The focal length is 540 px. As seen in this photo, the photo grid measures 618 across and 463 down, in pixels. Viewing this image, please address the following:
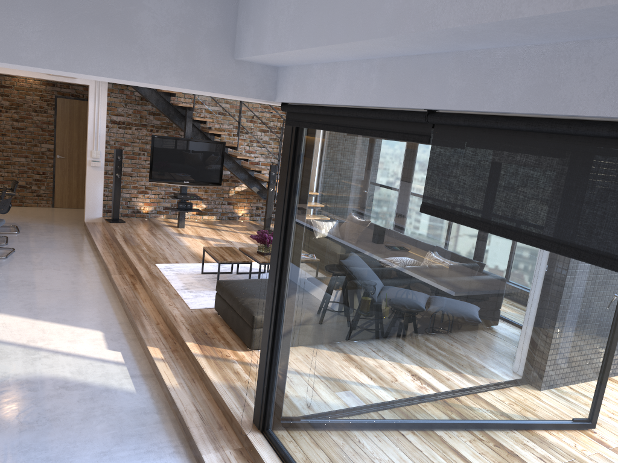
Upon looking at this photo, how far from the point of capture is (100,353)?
15.3ft

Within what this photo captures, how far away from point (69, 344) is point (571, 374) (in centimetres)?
435

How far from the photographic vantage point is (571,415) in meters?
1.55

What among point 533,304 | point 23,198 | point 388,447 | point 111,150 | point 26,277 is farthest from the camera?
point 23,198

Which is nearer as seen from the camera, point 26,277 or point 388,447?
point 388,447

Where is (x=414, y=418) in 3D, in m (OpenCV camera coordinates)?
(0.42, 0.72, 2.16)

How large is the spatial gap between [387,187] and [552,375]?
1036 mm

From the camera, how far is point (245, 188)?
33.7 ft

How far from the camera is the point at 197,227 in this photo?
30.4 ft

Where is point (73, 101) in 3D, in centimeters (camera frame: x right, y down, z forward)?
(-444, -261, 1011)

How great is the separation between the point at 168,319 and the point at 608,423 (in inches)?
169

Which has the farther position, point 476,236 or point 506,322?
point 476,236

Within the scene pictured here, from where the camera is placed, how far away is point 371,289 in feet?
7.95

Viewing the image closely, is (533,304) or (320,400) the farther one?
(320,400)

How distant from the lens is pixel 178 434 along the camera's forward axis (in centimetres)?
364

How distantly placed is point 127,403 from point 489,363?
9.79ft

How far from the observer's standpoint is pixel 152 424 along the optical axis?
3712 millimetres

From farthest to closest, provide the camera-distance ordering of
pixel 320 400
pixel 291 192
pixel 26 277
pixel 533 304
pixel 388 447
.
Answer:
pixel 26 277 → pixel 291 192 → pixel 320 400 → pixel 388 447 → pixel 533 304

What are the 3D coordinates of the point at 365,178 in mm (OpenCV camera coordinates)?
(261, -285, 2472)

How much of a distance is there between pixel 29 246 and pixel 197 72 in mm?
6020

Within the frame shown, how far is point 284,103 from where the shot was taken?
296 cm

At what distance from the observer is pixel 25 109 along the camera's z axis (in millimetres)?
9789

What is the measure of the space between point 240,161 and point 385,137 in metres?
7.59
